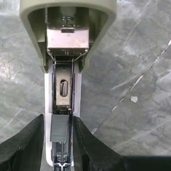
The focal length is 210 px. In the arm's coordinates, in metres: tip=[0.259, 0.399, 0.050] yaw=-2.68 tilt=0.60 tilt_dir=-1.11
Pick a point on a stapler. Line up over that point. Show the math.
Stapler: at (68, 1)
Spot straight below the gripper: (57, 120)
Offset right in the picture ≈ 0.008 m
Offset up in the picture ≈ 0.068 m
Picture right, in the arm's axes = (cos(yaw), sin(yaw)) = (cos(-2.68), sin(-2.68)) = (-0.895, -0.445)
Picture up, in the arm's axes = (-sin(yaw), cos(yaw)) = (0.445, -0.895)
Move = offset right × picture right + offset up × picture up = 0.008 × (-0.895, -0.445) + 0.068 × (0.445, -0.895) = (0.023, -0.064) m
New position = tip + move = (0.259, 0.399) + (0.023, -0.064) = (0.282, 0.335) m
Length of the move = √(0.023² + (-0.064)²) = 0.068 m
Lined up already (within 0.02 m)? 0.068 ≥ 0.02, so no
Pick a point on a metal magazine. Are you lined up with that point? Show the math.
Metal magazine: at (64, 83)
Spot straight below the gripper: (57, 120)
Offset right in the picture ≈ 0.005 m
Offset up in the picture ≈ 0.029 m
Picture right, in the arm's axes = (cos(yaw), sin(yaw)) = (cos(-2.68), sin(-2.68)) = (-0.895, -0.445)
Picture up, in the arm's axes = (-sin(yaw), cos(yaw)) = (0.445, -0.895)
Move = offset right × picture right + offset up × picture up = 0.005 × (-0.895, -0.445) + 0.029 × (0.445, -0.895) = (0.008, -0.028) m
New position = tip + move = (0.259, 0.399) + (0.008, -0.028) = (0.267, 0.371) m
Length of the move = √(0.008² + (-0.028)²) = 0.029 m
Lined up (within 0.02 m)? 0.029 ≥ 0.02, so no
